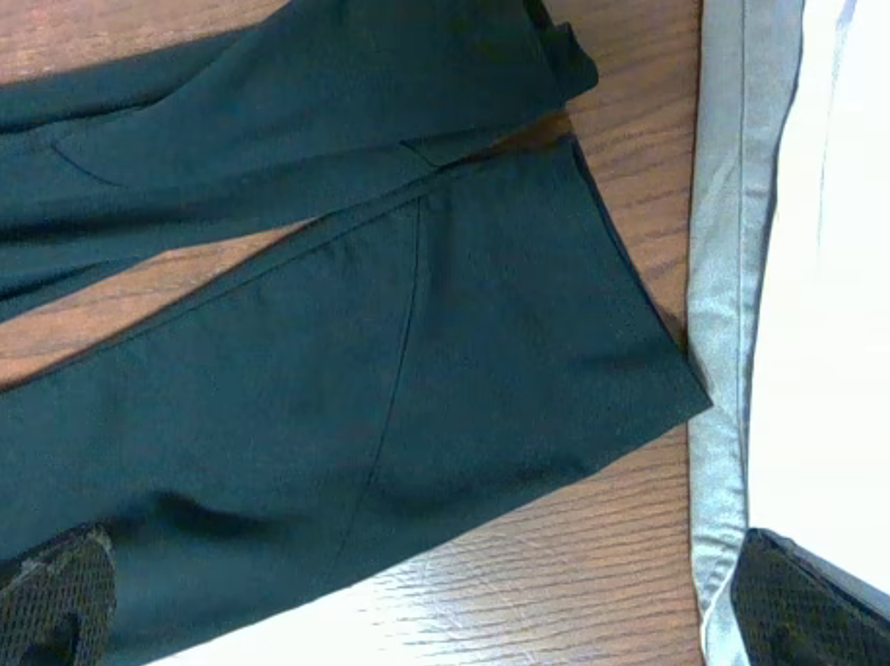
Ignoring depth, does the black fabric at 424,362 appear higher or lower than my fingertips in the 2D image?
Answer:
higher
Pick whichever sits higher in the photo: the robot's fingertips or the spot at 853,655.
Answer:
the robot's fingertips
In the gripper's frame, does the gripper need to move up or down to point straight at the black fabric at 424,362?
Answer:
down
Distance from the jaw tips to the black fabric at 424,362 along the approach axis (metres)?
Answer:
0.155 m
